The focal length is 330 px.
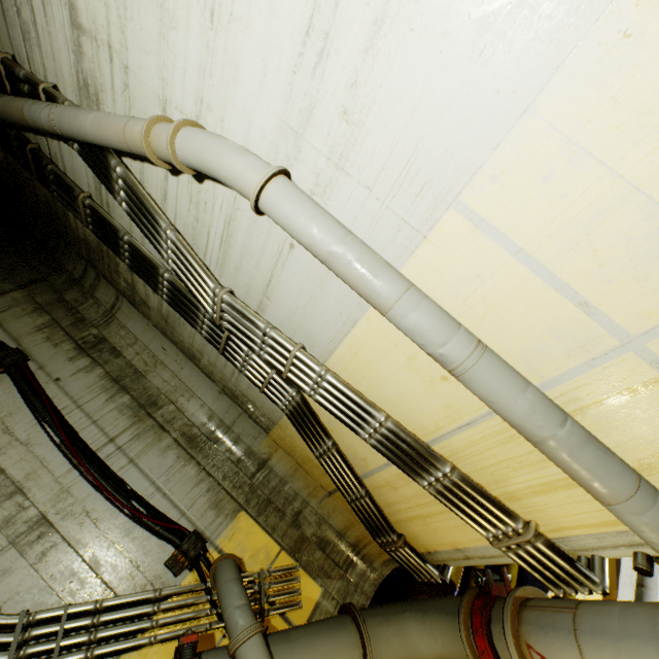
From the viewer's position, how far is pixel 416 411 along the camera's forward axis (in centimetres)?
251

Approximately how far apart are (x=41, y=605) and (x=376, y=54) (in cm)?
485

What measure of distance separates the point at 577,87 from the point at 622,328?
40.6 inches

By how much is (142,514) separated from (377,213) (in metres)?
3.82

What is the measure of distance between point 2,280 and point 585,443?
20.8ft

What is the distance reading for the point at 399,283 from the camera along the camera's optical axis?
1798 millimetres

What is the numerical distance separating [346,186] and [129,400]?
386 centimetres

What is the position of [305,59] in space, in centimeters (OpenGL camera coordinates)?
(-12, 137, -166)

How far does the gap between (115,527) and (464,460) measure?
3540mm

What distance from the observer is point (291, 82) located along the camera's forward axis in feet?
5.78

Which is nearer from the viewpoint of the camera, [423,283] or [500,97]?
[500,97]

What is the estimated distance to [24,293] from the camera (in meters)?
4.37

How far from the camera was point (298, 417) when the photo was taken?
11.0 feet

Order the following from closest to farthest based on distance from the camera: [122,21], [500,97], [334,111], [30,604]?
[500,97]
[334,111]
[122,21]
[30,604]

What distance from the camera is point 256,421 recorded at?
13.7ft

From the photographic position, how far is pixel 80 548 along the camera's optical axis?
10.6 feet

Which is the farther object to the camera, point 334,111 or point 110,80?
point 110,80

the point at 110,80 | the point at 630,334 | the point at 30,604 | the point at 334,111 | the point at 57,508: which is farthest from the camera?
the point at 57,508

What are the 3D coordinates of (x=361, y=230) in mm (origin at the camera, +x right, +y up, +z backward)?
(195, 597, -1980)

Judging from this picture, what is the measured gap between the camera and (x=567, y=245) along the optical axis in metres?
1.46

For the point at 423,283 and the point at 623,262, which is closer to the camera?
the point at 623,262

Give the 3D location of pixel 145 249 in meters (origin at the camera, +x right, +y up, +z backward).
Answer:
(-1.91, 0.83, -3.42)

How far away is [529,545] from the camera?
93.7 inches
